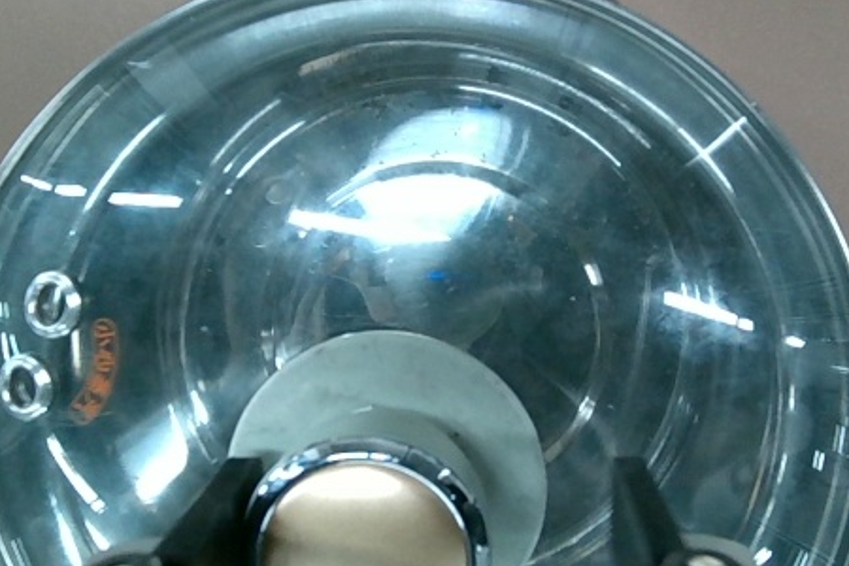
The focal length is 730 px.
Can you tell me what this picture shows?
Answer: A shiny, round glass lid with a knob is seen up close against a brownish surface, with dark gripper fingers at the bottom edge.
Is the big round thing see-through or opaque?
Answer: See-through
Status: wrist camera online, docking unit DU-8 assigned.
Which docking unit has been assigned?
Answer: The assigned docking unit is DU-8.
the tan knob located at 370,555 less than 5 cm from the end effector fingertips
Yes or no?
Answer: Yes
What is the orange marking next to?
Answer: The orange marking is next to two small metal-rimmed rings.
